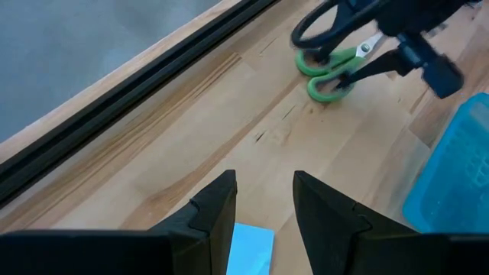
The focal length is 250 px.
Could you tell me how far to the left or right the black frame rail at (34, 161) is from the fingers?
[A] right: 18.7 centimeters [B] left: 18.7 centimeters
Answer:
[B]
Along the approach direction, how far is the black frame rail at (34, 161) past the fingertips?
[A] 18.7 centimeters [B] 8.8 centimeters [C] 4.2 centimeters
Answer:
[B]
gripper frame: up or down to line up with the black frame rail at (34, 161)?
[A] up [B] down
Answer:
[B]
